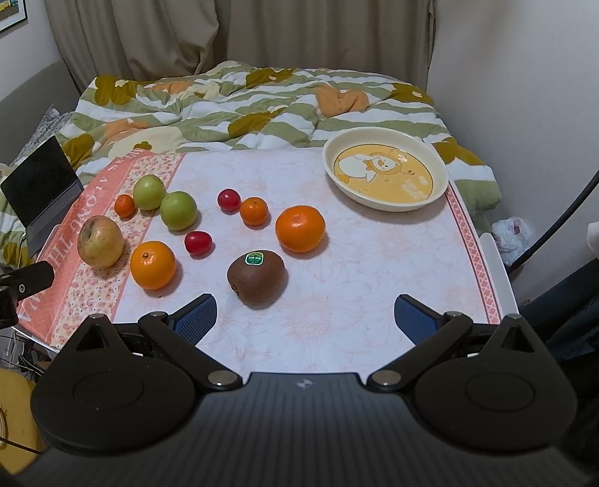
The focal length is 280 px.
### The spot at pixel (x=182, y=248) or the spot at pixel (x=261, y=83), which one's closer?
The spot at pixel (x=182, y=248)

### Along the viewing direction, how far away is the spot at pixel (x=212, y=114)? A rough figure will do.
907 millimetres

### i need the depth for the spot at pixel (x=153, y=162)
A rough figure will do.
467 millimetres

